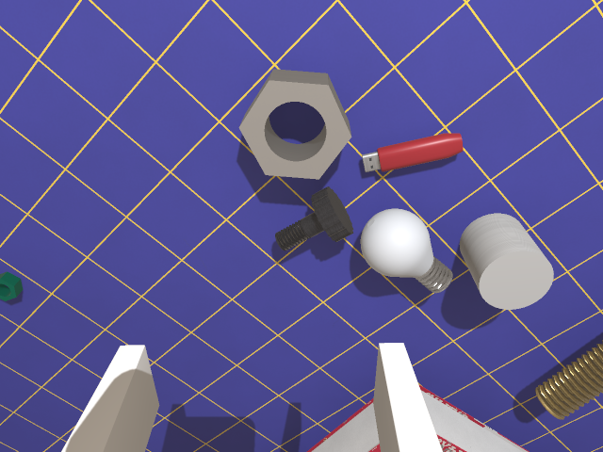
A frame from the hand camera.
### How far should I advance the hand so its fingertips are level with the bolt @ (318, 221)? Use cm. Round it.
10

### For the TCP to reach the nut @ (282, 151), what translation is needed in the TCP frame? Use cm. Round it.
right 0; up 1; forward 11

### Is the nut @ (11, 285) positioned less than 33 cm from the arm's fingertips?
yes

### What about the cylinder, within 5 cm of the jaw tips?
no

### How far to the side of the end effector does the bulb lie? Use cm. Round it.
right 5

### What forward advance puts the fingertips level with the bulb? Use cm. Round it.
9

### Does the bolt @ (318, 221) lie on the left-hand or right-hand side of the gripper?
right

